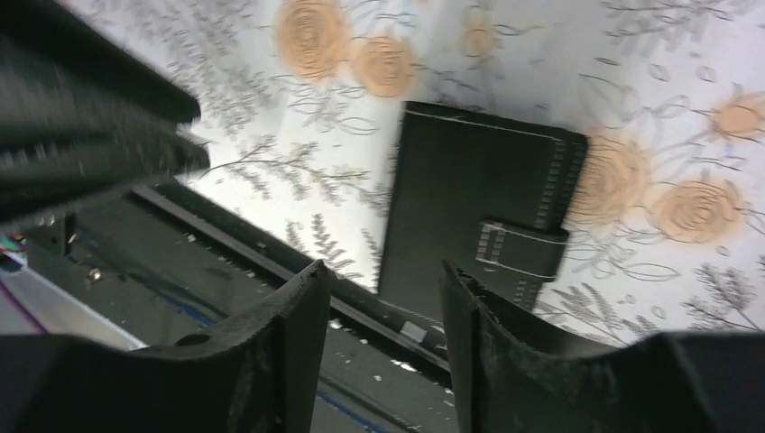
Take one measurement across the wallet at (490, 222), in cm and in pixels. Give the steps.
True span ≈ 7.7 cm
Edge pixels: (392, 203), (567, 237)
Span in pixels = sqrt((567 - 392)^2 + (237 - 203)^2) = 178 px
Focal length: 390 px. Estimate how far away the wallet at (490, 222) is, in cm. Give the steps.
Depth = focal length * true span / span in pixels = 390 * 7.7 / 178 = 16.9 cm
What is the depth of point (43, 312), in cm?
35.0
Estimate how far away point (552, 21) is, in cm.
15.4
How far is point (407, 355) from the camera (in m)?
0.24
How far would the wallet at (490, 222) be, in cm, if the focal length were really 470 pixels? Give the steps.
Depth = focal length * true span / span in pixels = 470 * 7.7 / 178 = 20.3 cm
